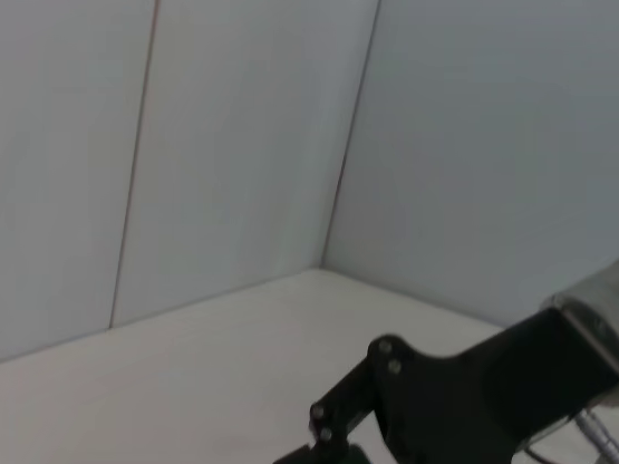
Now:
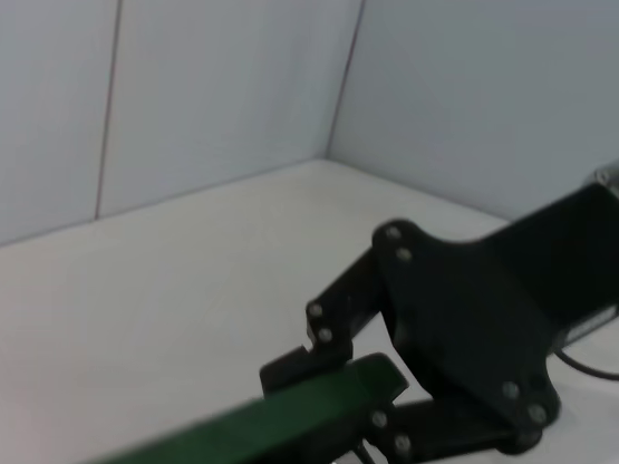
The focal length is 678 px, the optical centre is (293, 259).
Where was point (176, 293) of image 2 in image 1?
[180, 393]
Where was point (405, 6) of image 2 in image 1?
[388, 135]
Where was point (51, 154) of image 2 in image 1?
[75, 272]
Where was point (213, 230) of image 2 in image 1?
[215, 335]
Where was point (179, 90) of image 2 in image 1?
[186, 214]
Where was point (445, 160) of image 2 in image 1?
[430, 268]
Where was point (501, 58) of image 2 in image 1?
[474, 179]
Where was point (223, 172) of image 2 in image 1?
[225, 282]
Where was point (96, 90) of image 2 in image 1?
[115, 217]
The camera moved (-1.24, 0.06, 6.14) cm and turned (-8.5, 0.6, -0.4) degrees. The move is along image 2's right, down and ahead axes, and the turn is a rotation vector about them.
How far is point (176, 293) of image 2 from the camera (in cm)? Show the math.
In image 1: (180, 393)
Lens distortion: small
With the camera's turn undone = (180, 393) rotated by (8.5, -0.6, 0.4) degrees = (174, 290)
Shift in y = 290 - 293 = -3 px, too small to triangulate
Depth by eye ≈ 42.3 cm
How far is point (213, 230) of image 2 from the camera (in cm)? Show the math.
In image 1: (215, 335)
Lens distortion: small
With the camera's turn undone = (215, 335) rotated by (8.5, -0.6, 0.4) degrees = (208, 234)
Shift in x = 208 - 213 = -5 px, too small to triangulate
Depth by eye ≈ 52.9 cm
